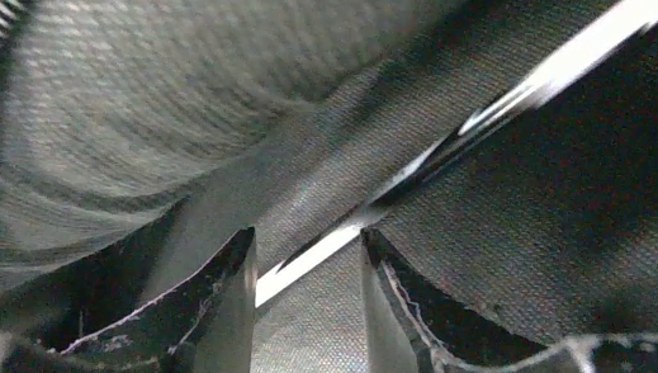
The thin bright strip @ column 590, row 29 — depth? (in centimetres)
~13.2 cm.
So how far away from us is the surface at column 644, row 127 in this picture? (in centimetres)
~13.5 cm.
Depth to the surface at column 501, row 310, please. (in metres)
~0.154 m.
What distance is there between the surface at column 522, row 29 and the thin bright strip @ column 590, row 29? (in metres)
~0.018 m.
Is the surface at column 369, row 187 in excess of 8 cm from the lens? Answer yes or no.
Yes.
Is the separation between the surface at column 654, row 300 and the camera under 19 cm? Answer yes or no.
Yes.
